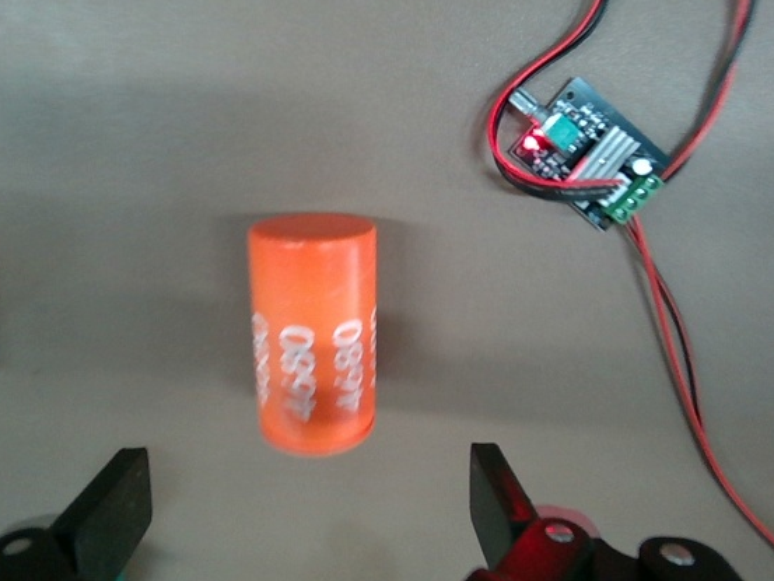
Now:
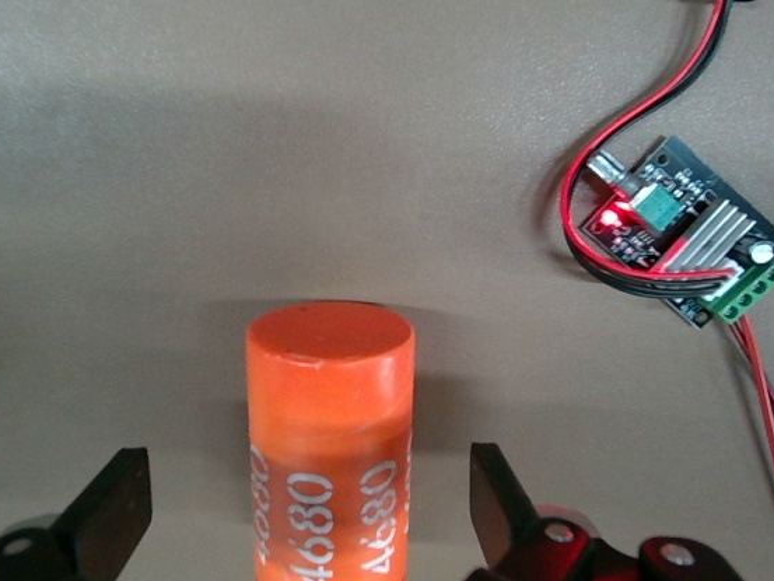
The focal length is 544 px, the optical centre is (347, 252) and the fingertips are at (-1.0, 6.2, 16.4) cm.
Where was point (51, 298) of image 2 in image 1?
[95, 216]
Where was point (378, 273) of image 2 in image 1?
[350, 190]
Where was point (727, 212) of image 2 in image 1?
[618, 136]
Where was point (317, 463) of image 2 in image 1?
[302, 319]
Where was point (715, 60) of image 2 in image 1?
[609, 17]
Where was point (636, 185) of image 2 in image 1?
[545, 115]
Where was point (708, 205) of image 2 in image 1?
[605, 131]
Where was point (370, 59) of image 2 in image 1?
[342, 21]
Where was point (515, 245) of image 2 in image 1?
[458, 167]
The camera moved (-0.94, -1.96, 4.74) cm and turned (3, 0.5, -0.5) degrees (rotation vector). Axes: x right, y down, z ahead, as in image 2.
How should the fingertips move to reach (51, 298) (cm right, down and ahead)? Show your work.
Match in image 1: (95, 216)
Lens distortion: small
Corrected for the turn = (95, 216) rotated by (-3, -0.5, 0.5) degrees = (90, 242)
Disparity in y = 242 − 298 = -56 px
Pixels from centre = 242 − 252 = -10 px
Depth = (focal length × move down − pixels from centre × move ahead) ÷ disparity = (544 × (-1.96) − (-10) × 4.74) ÷ (-56) = (-1066.24 − (-47.4)) ÷ (-56) = -1018.84 ÷ (-56) = 18.2 cm
Right of the camera = (x − centre x) × depth ÷ focal length = (51 − 347) × 18.2 ÷ 544 = -9.9 cm
Down from the camera = (y − centre y) × depth ÷ focal length = (298 − 252) × 18.2 ÷ 544 = 1.5 cm
From the fingertips = (right, down, depth) − fingertips = (-9.9, 1.5, 18.2) − (-1.0, 6.2, 16.4) = (-8.9, -4.7, 1.8) cm
Between the fingers? no
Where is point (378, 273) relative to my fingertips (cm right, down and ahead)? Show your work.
Match in image 1: (350, 190)
Lens distortion: small
Corrected for the turn = (350, 190) rotated by (-3, -0.5, 0.5) degrees = (346, 219)
Disparity in y = 219 − 273 = -54 px
Pixels from centre = 219 − 252 = -33 px
Depth = (focal length × move down − pixels from centre × move ahead) ÷ disparity = (544 × (-1.96) − (-33) × 4.74) ÷ (-54) = (-1066.24 − (-156.42)) ÷ (-54) = -909.82 ÷ (-54) = 16.8 cm
Right of the camera = (x − centre x) × depth ÷ focal length = (378 − 347) × 16.8 ÷ 544 = 1.0 cm
Down from the camera = (y − centre y) × depth ÷ focal length = (273 − 252) × 16.8 ÷ 544 = 0.6 cm
From the fingertips = (right, down, depth) − fingertips = (1.0, 0.6, 16.8) − (-1.0, 6.2, 16.4) = (2.0, -5.6, 0.4) cm
Between the fingers? no
